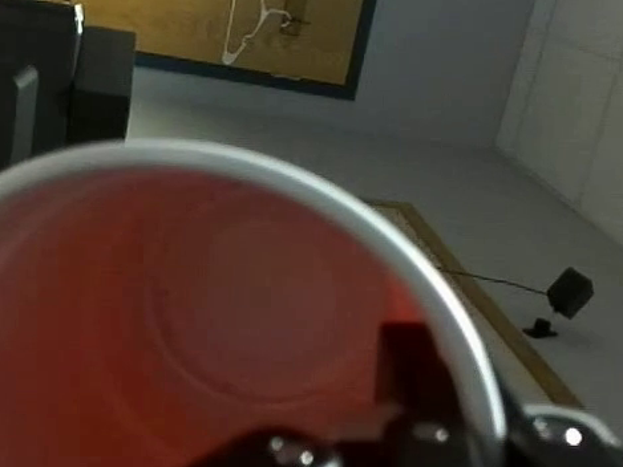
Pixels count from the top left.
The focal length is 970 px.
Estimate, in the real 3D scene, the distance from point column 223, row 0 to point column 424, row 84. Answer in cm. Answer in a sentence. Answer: Point column 223, row 0 and point column 424, row 84 are 78cm apart.
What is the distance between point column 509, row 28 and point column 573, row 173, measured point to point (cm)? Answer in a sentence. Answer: The 3D distance between point column 509, row 28 and point column 573, row 173 comes to 73cm.
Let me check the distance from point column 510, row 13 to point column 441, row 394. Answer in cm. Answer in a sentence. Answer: The vector from point column 510, row 13 to point column 441, row 394 has a length of 360cm.
